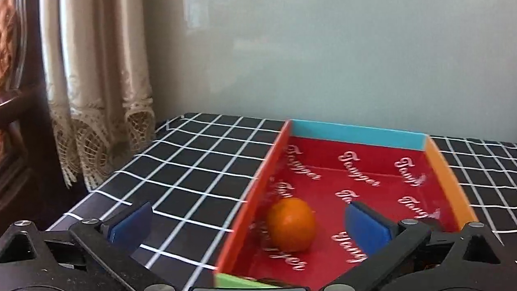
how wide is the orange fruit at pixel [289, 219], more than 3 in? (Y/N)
N.
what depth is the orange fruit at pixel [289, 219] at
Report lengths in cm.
The camera is 21.7 cm from the orange fruit at pixel [289, 219].
